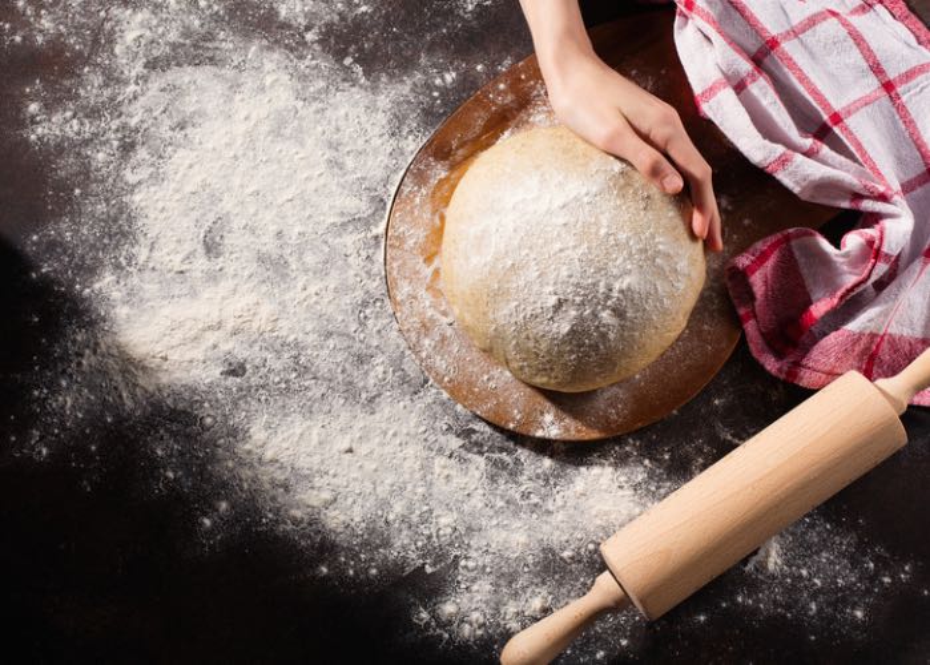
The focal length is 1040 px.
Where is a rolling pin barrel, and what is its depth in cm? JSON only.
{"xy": [753, 492], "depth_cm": 75.3}
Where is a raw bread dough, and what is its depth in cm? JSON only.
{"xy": [567, 261], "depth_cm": 75.9}
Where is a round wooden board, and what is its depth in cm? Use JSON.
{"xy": [516, 115], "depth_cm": 85.3}
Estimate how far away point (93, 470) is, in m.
0.885
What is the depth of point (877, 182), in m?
0.815
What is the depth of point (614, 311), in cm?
76.6
